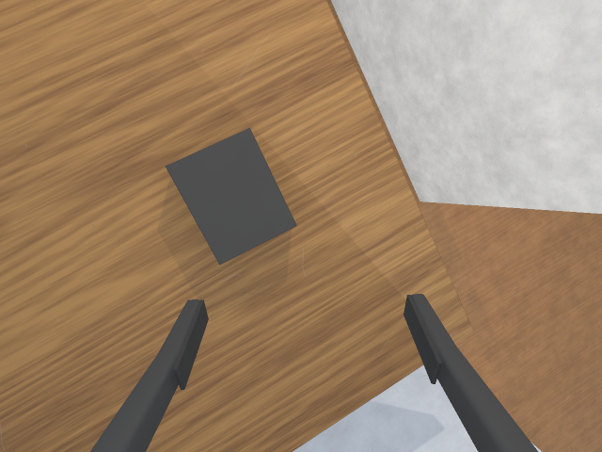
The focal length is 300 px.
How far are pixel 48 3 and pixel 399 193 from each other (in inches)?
15.18

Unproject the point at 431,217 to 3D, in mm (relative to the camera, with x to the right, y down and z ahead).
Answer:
(446, -31, 1040)

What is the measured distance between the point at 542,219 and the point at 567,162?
2.500 feet

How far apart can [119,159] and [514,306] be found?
1.357 metres

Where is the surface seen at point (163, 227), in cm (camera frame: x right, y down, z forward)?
(-14.1, 0.1, 31.1)

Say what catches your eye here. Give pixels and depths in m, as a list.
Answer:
- box (232, 195): 0.292 m

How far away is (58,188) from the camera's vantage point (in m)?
0.289

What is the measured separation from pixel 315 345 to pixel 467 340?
3.340ft

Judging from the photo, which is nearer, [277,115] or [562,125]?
[277,115]

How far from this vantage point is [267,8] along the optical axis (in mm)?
306

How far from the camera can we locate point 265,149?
32.1 centimetres

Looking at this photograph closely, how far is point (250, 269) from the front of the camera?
1.094 ft

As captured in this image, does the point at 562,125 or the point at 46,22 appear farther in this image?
the point at 562,125

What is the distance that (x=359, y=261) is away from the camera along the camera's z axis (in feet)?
1.171

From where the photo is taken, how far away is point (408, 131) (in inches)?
34.62

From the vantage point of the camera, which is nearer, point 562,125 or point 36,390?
point 36,390

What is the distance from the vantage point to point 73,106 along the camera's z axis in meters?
0.284

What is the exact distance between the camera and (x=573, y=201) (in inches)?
21.34
